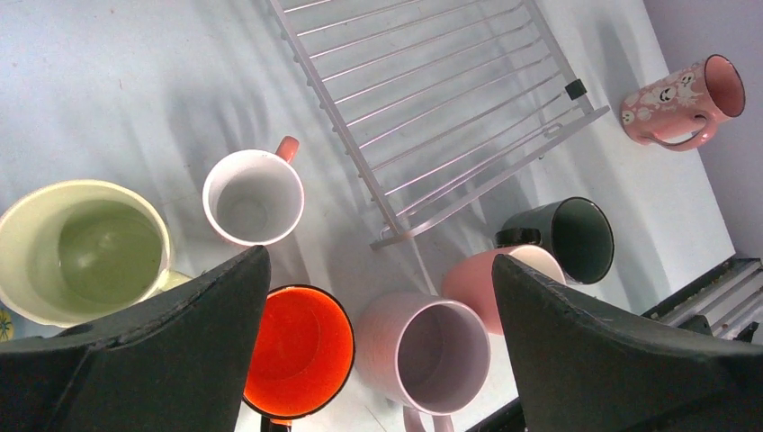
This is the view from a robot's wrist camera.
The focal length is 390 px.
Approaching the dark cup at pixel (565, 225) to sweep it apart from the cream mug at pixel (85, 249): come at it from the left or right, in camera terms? left
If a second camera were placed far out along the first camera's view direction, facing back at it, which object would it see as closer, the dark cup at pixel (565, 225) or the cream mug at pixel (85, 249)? the dark cup
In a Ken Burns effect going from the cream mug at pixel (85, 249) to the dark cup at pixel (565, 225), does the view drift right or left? right
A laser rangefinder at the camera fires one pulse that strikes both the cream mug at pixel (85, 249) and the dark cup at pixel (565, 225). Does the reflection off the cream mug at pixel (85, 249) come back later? no
